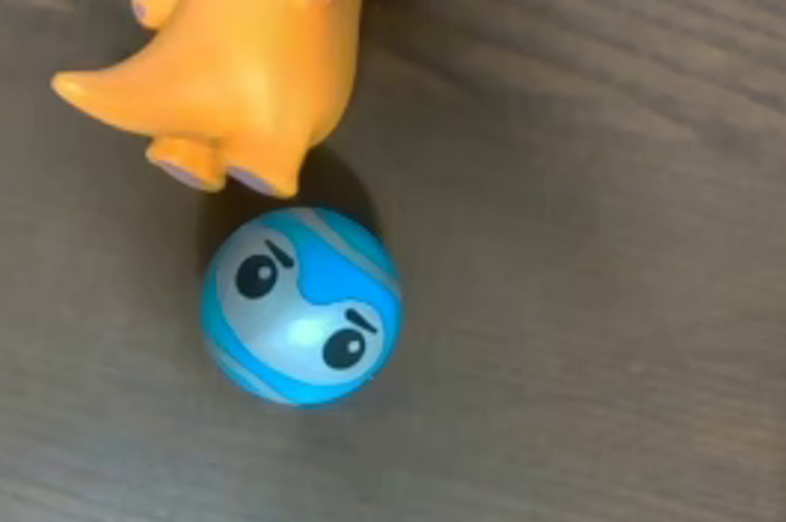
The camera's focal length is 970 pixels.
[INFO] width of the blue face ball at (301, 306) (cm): 5
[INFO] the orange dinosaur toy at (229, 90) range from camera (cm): 27
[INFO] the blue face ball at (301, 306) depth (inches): 10
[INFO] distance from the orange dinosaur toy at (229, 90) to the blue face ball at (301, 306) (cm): 6
